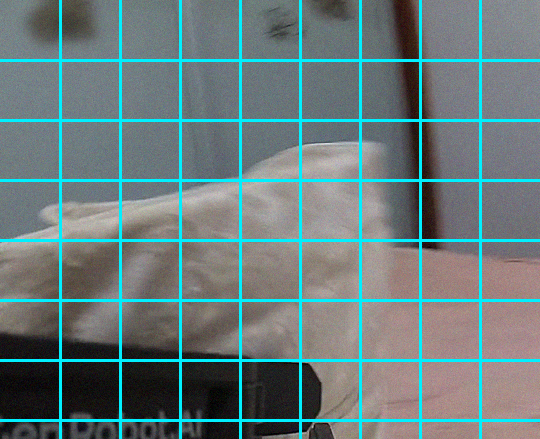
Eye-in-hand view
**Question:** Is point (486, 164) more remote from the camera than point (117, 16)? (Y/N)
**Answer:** Y.

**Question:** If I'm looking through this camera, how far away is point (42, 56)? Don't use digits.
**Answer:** Eight hundred eighty-three millimetres.

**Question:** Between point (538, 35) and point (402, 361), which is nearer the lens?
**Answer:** Point (402, 361).

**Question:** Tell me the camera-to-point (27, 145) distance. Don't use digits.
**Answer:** Eight hundred sixty-nine millimetres.

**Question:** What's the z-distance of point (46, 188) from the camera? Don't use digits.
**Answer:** Eight hundred ninety-six millimetres.

